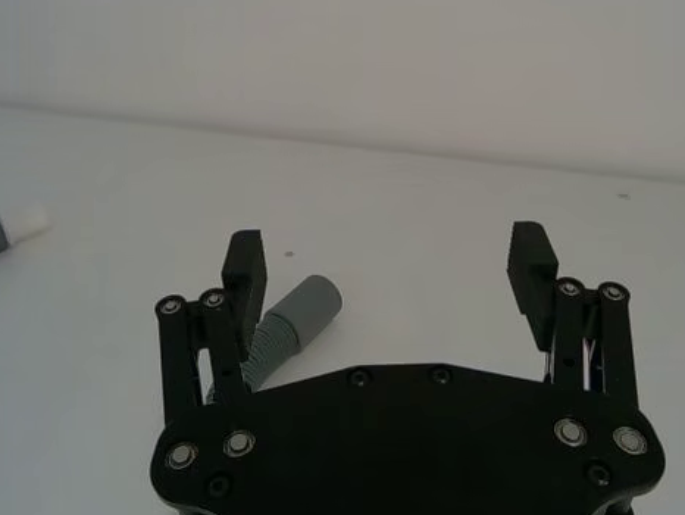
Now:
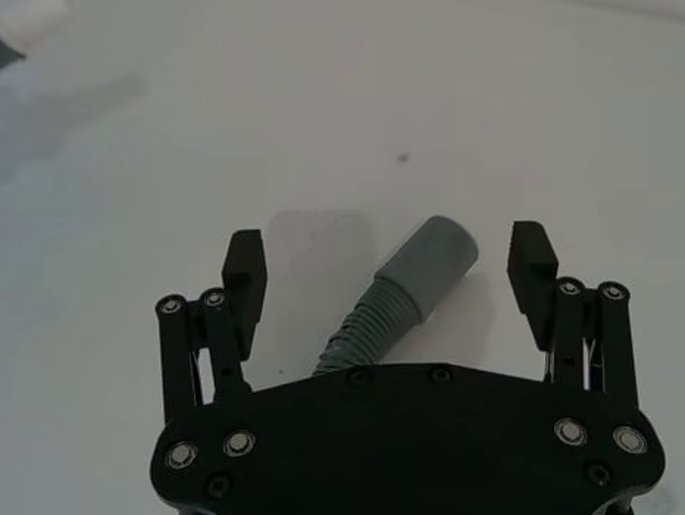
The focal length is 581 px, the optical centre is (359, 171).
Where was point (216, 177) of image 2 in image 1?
[153, 278]
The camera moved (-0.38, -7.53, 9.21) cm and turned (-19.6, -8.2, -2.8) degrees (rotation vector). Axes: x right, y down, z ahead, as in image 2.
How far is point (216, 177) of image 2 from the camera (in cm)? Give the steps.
Same point in image 1: (153, 278)
Lens distortion: small
Without the rotation = (153, 278) rotated by (19.6, 8.2, 2.8) degrees = (244, 69)
Disparity in y = 69 - 177 = -108 px
Pixels from centre = 69 - 171 = -102 px
Depth = (focal length · move down - pixels from centre · move ahead) / disparity = (581 · (-7.53) - (-102) · 9.21) / (-108) = (-4374.93 - (-939.42)) / (-108) = -3435.51 / (-108) = 31.8 cm
